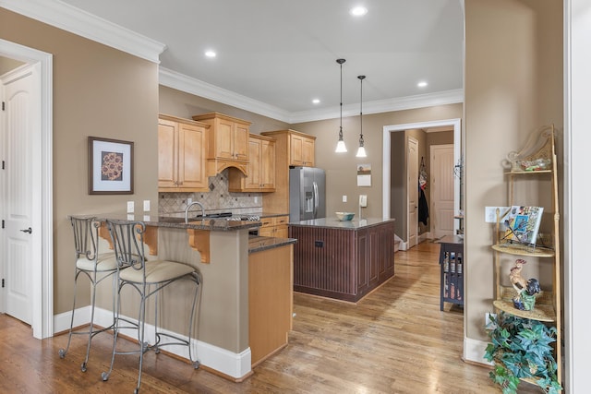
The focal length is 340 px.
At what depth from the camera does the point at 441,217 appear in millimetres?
9227

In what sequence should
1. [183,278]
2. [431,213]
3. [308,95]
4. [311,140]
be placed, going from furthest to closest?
[431,213], [311,140], [308,95], [183,278]

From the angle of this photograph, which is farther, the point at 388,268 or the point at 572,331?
the point at 388,268

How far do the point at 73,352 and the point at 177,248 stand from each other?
1.17m

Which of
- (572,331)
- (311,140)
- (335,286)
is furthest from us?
(311,140)

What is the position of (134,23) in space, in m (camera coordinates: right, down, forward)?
(-1.54, -1.66, 3.27)

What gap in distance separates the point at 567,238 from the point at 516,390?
1028 mm

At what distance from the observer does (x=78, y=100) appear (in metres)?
3.13

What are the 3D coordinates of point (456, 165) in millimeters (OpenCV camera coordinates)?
(2438, -475, 5168)

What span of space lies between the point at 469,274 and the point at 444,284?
48.2 inches

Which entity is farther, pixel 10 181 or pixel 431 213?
pixel 431 213

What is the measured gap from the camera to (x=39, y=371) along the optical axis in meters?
2.39

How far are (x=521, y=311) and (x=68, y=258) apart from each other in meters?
3.62

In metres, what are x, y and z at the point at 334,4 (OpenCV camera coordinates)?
(0.34, -1.66, 2.94)

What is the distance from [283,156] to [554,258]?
179 inches

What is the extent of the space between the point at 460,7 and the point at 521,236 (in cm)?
206

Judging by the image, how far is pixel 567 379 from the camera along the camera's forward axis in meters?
1.95

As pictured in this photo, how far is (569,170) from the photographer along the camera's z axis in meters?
1.94

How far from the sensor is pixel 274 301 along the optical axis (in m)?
2.68

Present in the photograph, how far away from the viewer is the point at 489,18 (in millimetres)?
2428

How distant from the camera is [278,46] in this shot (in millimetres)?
3826

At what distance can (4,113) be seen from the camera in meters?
3.44

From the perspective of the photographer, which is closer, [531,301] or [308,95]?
[531,301]
